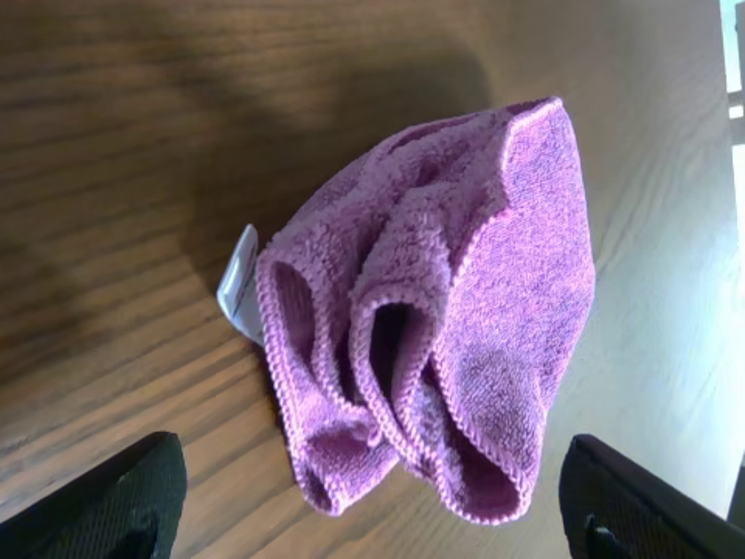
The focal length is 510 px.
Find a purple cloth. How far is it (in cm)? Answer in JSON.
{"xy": [429, 277], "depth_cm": 11.1}
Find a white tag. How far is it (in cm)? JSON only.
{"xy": [235, 292], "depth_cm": 14.0}
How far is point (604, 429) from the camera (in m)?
0.34
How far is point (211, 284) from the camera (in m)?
0.14
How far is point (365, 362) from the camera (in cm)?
11.9
